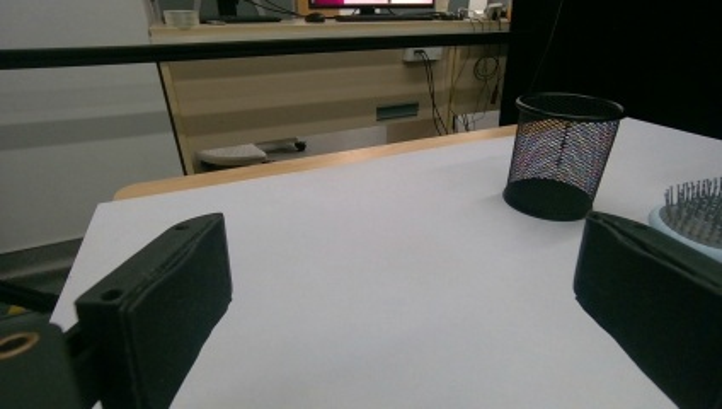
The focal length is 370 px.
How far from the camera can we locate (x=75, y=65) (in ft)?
2.881

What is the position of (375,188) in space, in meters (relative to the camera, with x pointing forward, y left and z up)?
(0.403, -0.015, 0.018)

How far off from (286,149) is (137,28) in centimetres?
117.8

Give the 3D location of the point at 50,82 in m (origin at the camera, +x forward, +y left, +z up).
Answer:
(1.099, 0.935, 0.366)

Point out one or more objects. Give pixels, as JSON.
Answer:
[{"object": "mesh cup", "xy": [562, 154]}, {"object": "brush bristles", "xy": [693, 208]}]

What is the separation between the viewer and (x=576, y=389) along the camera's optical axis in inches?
7.41

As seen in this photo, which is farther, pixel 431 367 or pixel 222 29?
pixel 222 29

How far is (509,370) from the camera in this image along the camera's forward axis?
0.652ft

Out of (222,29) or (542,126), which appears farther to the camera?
(222,29)

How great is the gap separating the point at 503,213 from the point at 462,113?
154.9 centimetres

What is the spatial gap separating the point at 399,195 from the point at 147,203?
256 millimetres

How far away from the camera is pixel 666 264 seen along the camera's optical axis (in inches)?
2.57

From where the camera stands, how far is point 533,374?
0.644 ft

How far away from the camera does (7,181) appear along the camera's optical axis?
115.9cm

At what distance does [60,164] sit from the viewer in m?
1.195

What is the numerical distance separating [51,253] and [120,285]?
64.10 inches

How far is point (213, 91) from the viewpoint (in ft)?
4.337
